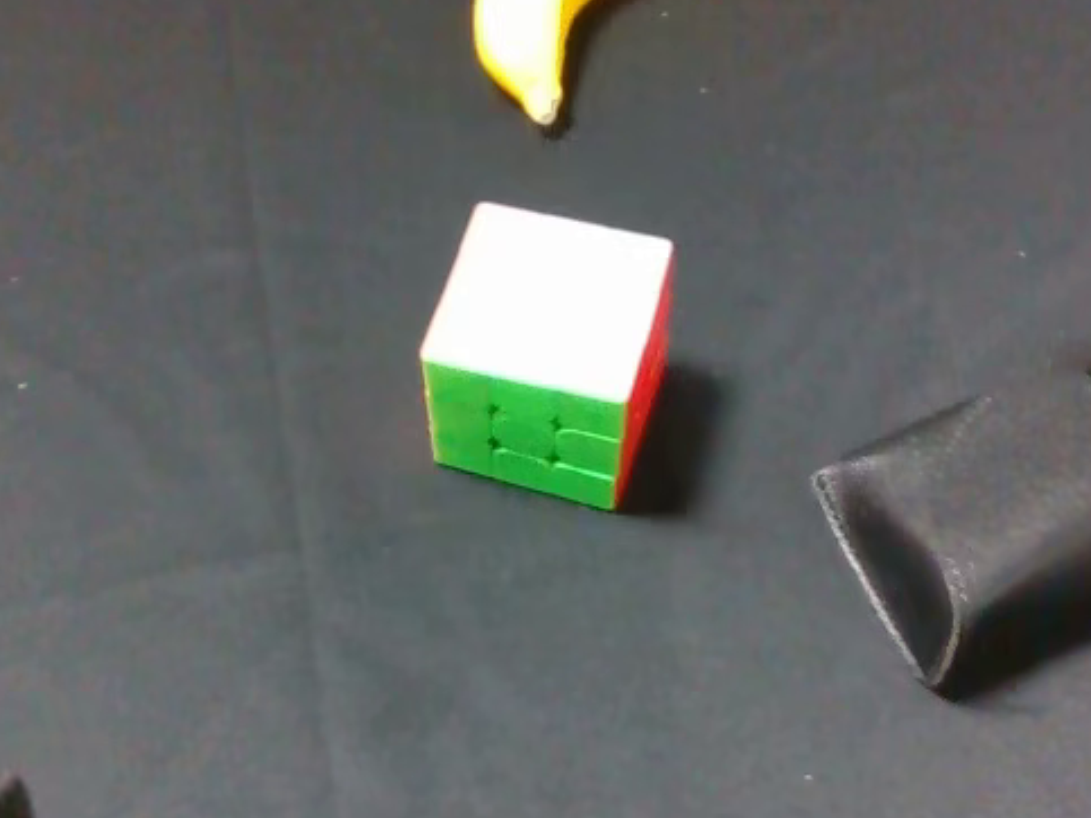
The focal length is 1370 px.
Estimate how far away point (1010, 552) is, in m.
0.354
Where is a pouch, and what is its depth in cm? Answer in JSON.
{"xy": [1062, 500], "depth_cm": 35.9}
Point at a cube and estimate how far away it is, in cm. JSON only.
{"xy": [547, 353], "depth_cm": 35.7}
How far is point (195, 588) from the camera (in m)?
0.384
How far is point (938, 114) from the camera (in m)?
0.474
